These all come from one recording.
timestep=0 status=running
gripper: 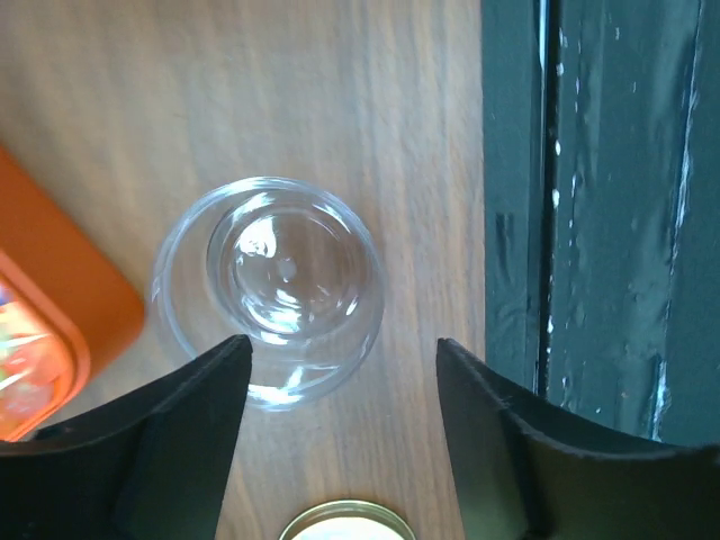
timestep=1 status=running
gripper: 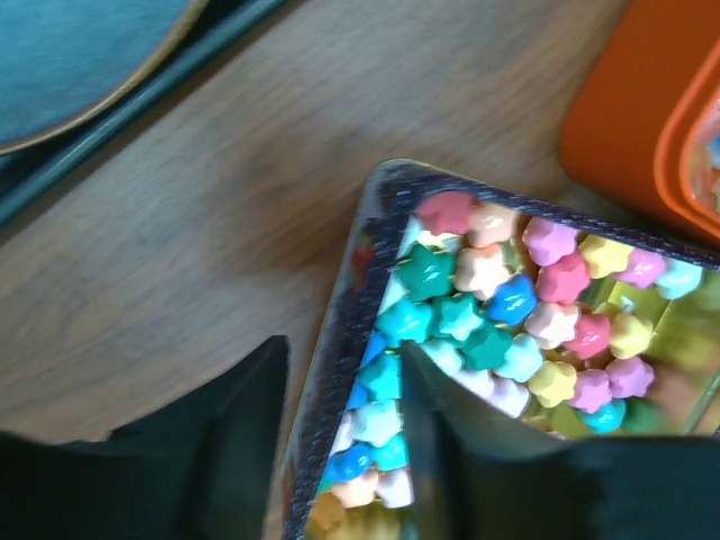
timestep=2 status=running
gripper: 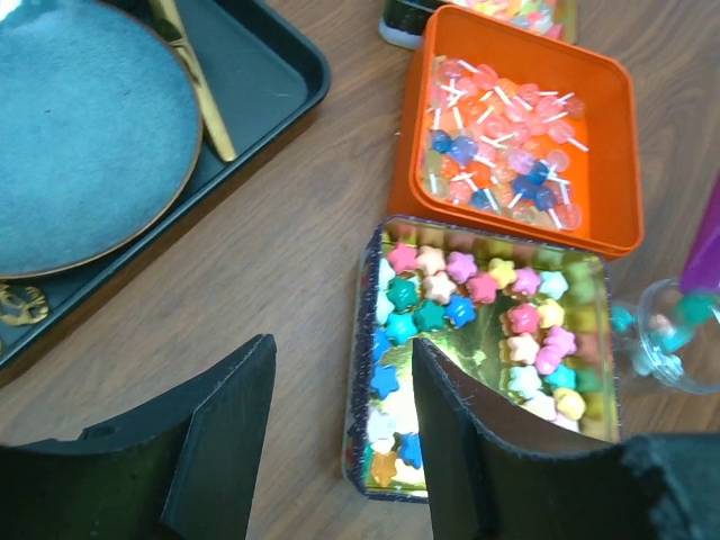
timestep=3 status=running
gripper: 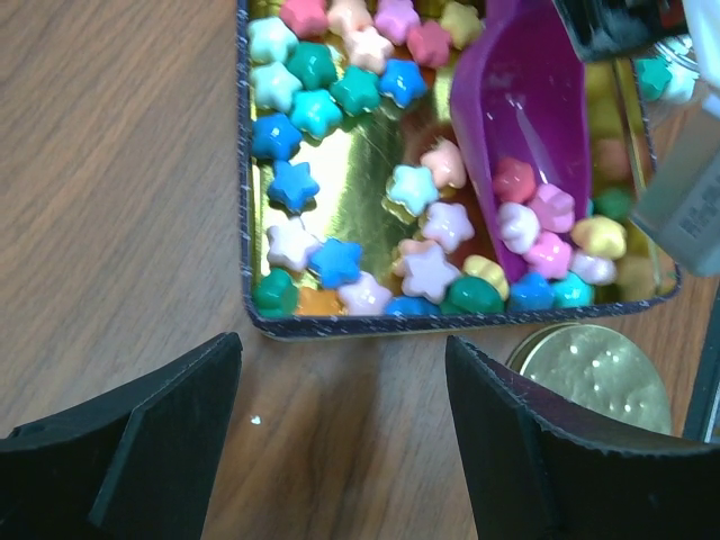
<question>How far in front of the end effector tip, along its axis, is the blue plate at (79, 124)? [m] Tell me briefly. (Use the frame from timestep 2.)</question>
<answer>Roughly 0.196 m ahead of the tips.</answer>
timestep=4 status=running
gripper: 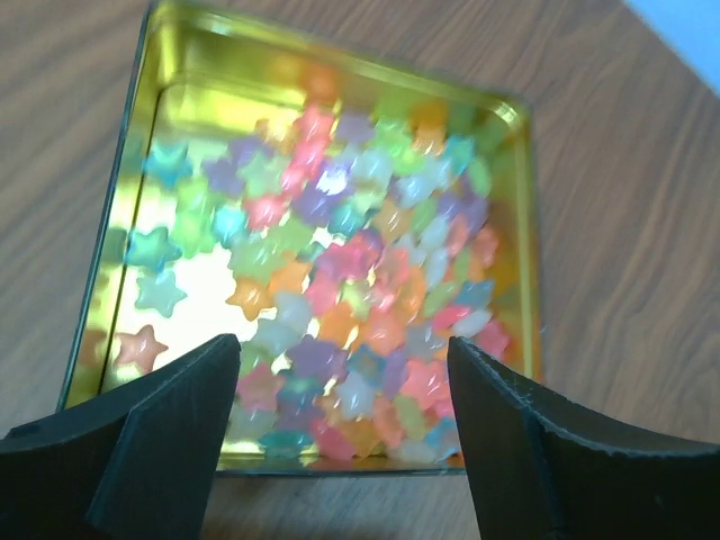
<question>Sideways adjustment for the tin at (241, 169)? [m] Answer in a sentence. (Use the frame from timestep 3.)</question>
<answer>It's 0.045 m to the left.</answer>
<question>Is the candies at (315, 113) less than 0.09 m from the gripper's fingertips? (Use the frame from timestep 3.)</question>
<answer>no</answer>
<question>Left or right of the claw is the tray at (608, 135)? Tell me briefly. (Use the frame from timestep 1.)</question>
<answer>The tray at (608, 135)? right.</answer>
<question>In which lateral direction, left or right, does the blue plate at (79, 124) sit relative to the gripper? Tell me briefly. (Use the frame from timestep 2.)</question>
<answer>Confirmed: left.</answer>
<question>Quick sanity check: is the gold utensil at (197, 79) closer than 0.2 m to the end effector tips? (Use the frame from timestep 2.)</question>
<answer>no</answer>
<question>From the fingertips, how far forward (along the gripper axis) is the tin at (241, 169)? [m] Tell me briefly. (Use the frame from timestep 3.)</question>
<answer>Looks like 0.077 m.</answer>
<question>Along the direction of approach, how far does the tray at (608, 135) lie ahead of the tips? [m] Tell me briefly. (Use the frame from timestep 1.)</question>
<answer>Roughly 0.061 m ahead of the tips.</answer>
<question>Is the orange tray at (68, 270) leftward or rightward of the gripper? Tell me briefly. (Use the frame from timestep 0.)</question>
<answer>Left.</answer>
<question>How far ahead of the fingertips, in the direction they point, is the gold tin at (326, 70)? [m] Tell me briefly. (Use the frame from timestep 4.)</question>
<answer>Close to 0.127 m.</answer>
